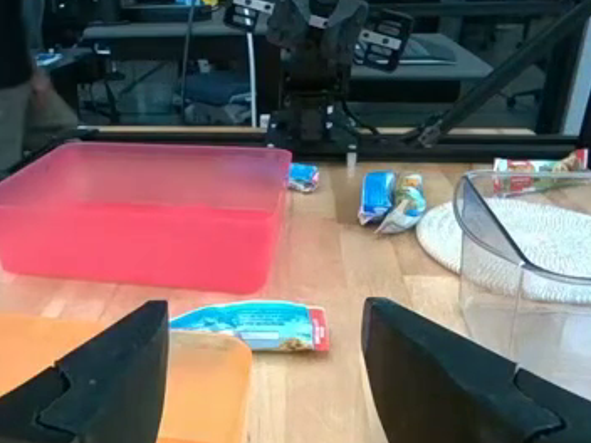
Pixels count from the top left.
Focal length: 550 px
Q: How far are the fingers' ends from the blue bar at (247, 324)?
A) 2.6cm
B) 25.8cm
C) 11.9cm
D) 5.5cm
A: B
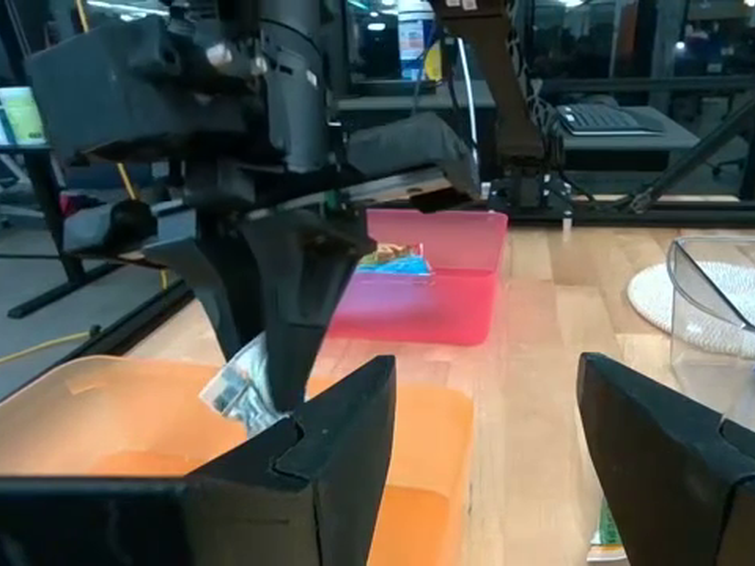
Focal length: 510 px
Q: How far are the fingers' ends from the silvery wrapped bar at (241, 390)?
A) 19.5cm
B) 12.1cm
C) 7.5cm
D) 4.7cm
A: B
